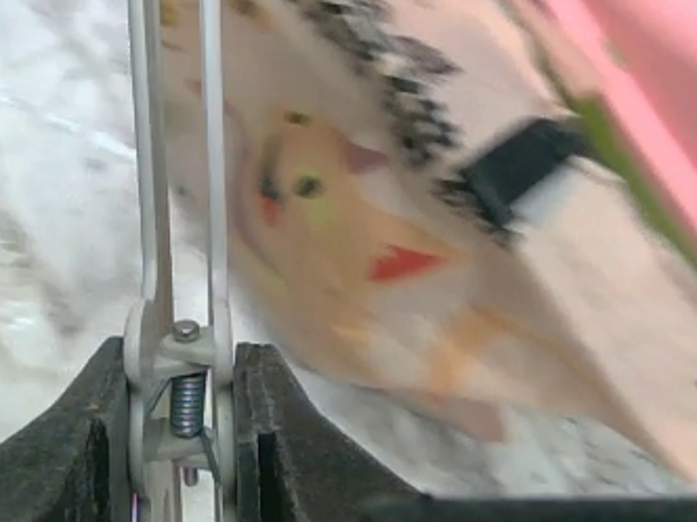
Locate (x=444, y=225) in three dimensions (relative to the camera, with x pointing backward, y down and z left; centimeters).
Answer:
(-24.8, -1.0, -2.7)

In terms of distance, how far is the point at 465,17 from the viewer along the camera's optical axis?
0.289 meters

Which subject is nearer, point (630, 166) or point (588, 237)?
point (588, 237)

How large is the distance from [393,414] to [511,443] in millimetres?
53

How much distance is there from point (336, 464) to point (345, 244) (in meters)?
0.185

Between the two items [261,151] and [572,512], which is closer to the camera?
[572,512]

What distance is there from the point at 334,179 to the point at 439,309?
0.175 ft

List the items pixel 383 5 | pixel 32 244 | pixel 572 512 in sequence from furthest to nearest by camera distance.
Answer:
1. pixel 32 244
2. pixel 383 5
3. pixel 572 512

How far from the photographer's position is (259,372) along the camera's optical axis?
0.410ft

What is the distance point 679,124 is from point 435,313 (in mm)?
126

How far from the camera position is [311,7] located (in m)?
0.231

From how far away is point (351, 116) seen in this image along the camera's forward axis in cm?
25.3

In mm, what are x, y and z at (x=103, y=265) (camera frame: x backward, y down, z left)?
(-382, 2, 116)

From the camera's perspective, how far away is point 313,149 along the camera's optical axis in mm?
274

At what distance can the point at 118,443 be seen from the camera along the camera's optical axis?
116 millimetres

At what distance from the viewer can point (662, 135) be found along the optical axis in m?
0.330

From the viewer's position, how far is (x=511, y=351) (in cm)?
26.8

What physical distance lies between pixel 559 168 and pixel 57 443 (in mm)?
170

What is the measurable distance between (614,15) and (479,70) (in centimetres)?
10.4

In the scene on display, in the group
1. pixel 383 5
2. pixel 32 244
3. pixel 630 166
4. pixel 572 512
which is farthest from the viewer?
pixel 32 244

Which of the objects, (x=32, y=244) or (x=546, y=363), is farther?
(x=32, y=244)

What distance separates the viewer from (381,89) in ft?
0.757

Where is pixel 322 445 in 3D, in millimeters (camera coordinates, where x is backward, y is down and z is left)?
(-96, 21, 3)
